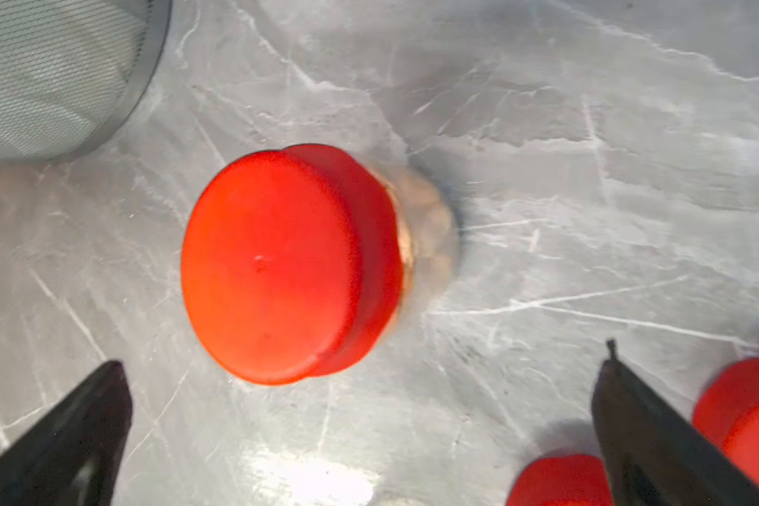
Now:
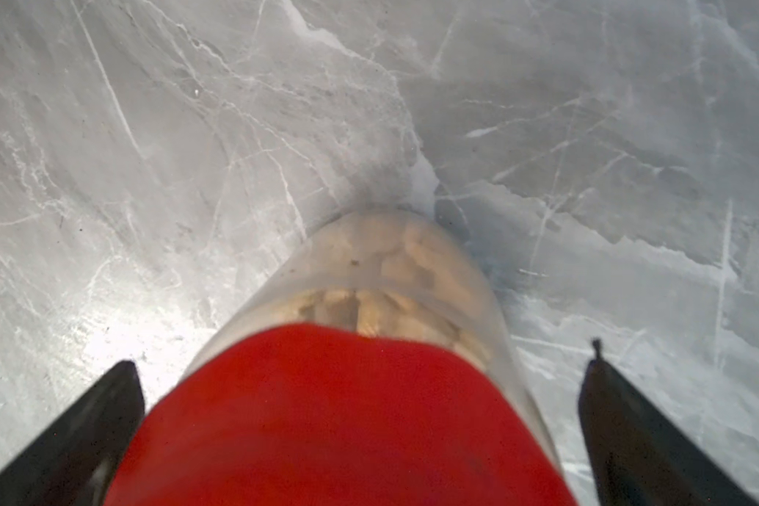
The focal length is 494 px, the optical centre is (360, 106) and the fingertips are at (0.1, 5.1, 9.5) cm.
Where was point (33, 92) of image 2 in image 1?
[179, 171]
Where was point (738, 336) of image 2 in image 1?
[617, 180]
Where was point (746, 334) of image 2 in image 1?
[622, 177]
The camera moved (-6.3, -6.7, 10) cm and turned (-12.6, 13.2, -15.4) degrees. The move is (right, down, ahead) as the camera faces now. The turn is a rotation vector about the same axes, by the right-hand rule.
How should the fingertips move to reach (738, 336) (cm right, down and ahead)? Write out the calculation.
In image 1: (617, 180)
Lens distortion: small
Corrected for the turn = (617, 180) rotated by (12.6, -13.2, 15.4) degrees = (472, 115)
Shift in x = 472 - 738 = -266 px
Pixels from centre = 472 - 360 = 112 px
Depth = (focal length * move right - pixels from centre * move ahead) / shift = (494 * (-6.3) - 112 * 10) / (-266) = (-3112.2 - 1120) / (-266) = -4232.2 / (-266) = 15.9 cm
Right of the camera ~ 12.2 cm
Down from the camera ~ 6.9 cm
From the fingertips = (right, down, depth) - fingertips = (12.2, 6.9, 15.9) - (0.1, 5.1, 9.5) = (12.1, 1.8, 6.4) cm
Would the fingertips close on that exact spot? no
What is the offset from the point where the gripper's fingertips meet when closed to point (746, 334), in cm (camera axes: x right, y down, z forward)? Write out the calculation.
In image 1: (622, 177)
Lens distortion: small
Corrected for the turn = (622, 177) rotated by (12.6, -13.2, 15.4) degrees = (476, 113)
Shift in x = 476 - 746 = -270 px
Pixels from centre = 476 - 360 = 116 px
Depth = (focal length * move right - pixels from centre * move ahead) / shift = (494 * (-6.3) - 116 * 10) / (-270) = (-3112.2 - 1160) / (-270) = -4272.2 / (-270) = 15.8 cm
Right of the camera ~ 12.4 cm
Down from the camera ~ 6.8 cm
From the fingertips = (right, down, depth) - fingertips = (12.4, 6.8, 15.8) - (0.1, 5.1, 9.5) = (12.3, 1.7, 6.3) cm
Would the fingertips close on that exact spot? no
